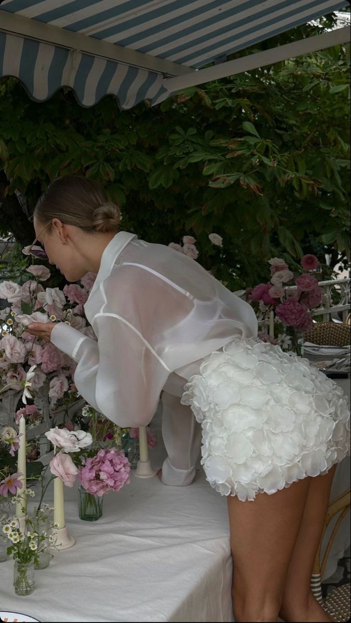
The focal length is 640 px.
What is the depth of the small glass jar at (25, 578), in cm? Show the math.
Edges: (24, 563), (23, 596)
True span ≈ 6.3 cm
Span in the image = sqrt((24 - 23)^2 + (596 - 563)^2) = 33 px
Depth = focal length * true span / span in the image = 640 * 6.3 / 33 = 122.2 cm
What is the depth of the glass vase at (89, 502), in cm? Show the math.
Edges: (81, 486), (82, 520)
True span ≈ 8.2 cm
Span in the image = sqrt((82 - 81)^2 + (520 - 486)^2) = 34 px
Depth = focal length * true span / span in the image = 640 * 8.2 / 34 = 154.4 cm
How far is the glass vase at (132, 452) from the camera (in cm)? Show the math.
Edges: (129, 436), (130, 468)
True span ≈ 9.9 cm
Span in the image = sqrt((130 - 129)^2 + (468 - 436)^2) = 32 px
Depth = focal length * true span / span in the image = 640 * 9.9 / 32 = 198.0 cm
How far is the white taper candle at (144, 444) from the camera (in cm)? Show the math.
Edges: (142, 427), (144, 462)
True span ≈ 10.5 cm
Span in the image = sqrt((144 - 142)^2 + (462 - 427)^2) = 35 px
Depth = focal length * true span / span in the image = 640 * 10.5 / 35 = 192.0 cm
